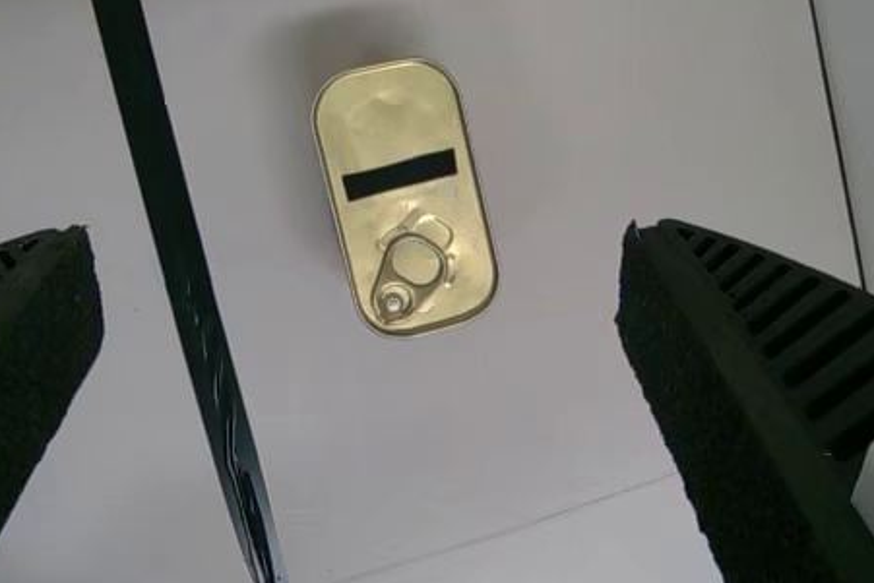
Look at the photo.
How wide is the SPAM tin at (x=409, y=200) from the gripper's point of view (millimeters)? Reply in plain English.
Width-wise, the SPAM tin at (x=409, y=200) comes in at 55 mm.
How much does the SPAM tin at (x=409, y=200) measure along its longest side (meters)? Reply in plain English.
The span of the SPAM tin at (x=409, y=200) along its longest direction is 0.100 m.
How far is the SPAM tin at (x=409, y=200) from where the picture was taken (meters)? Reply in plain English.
In this image, the depth of the SPAM tin at (x=409, y=200) is roughly 0.283 m.
